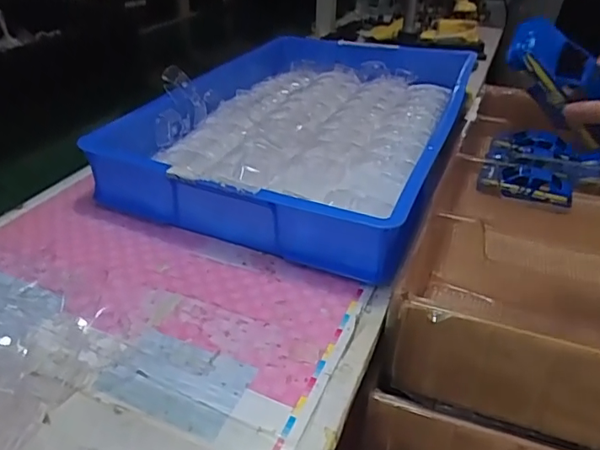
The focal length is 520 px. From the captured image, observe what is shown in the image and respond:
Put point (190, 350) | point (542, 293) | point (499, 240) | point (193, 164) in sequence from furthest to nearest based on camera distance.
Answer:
point (499, 240) → point (193, 164) → point (542, 293) → point (190, 350)

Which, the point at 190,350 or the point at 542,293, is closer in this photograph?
the point at 190,350

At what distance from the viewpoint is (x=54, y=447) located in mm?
355

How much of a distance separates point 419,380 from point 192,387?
20.0cm

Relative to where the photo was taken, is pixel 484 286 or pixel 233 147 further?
pixel 233 147

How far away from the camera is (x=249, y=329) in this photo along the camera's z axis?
453 millimetres

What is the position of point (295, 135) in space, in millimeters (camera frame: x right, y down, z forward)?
(-6, -115, 669)

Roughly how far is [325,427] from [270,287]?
0.158 m

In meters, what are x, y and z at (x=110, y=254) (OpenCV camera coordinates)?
(-0.192, 0.029, 0.528)

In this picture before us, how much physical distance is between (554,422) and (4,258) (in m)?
0.534

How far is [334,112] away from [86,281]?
421mm

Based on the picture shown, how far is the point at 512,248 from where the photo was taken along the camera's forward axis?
0.684m

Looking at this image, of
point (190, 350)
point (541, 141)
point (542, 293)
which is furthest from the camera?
point (541, 141)

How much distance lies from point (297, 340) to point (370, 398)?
0.317 feet

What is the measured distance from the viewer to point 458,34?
50.08 inches

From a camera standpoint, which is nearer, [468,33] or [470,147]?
[470,147]

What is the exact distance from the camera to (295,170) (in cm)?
60.9

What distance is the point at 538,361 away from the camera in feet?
1.348

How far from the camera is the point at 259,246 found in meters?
0.540

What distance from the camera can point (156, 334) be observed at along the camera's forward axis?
0.442 meters

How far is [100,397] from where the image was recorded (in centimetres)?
39.0

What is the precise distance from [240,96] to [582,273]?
0.527 m

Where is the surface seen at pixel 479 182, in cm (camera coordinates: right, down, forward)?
(26.3, -6.2, 76.2)
